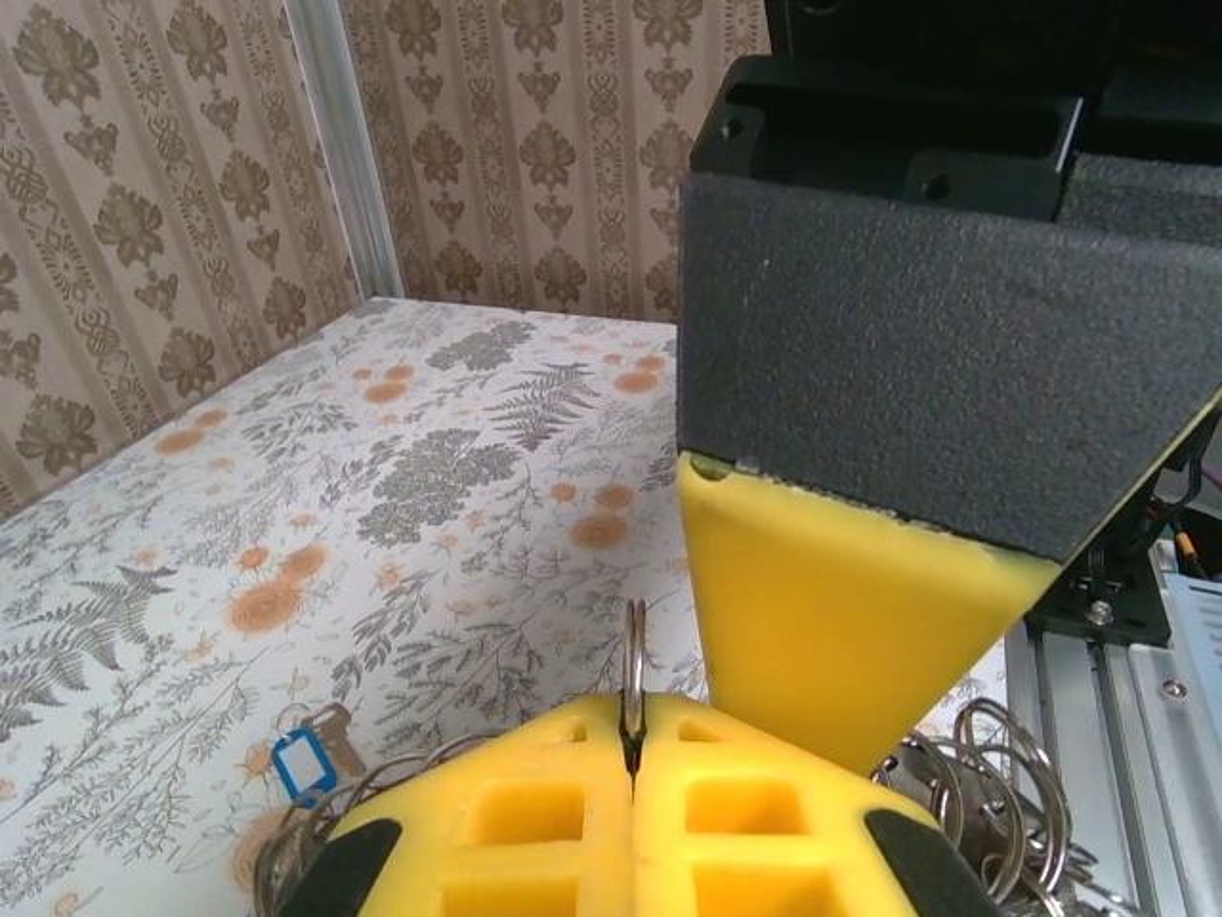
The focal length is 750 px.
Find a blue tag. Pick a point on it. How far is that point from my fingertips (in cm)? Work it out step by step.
Where the fingertips would meet: pixel (631, 732), depth ≈ 9.4 cm
Blue tag: pixel (302, 765), depth ≈ 36.9 cm
Ahead = object depth − fingertip depth = 36.9 − 9.4 = 27.5 cm
Right of the fingertips ≈ -15.9 cm
Down from the fingertips ≈ 11.8 cm
Total distance = √(ahead² + right² + down²) = √(27.5² + (-15.9)² + 11.8²) = 33.9 cm
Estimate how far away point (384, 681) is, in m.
0.416
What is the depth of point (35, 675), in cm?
43.5
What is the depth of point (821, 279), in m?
0.072
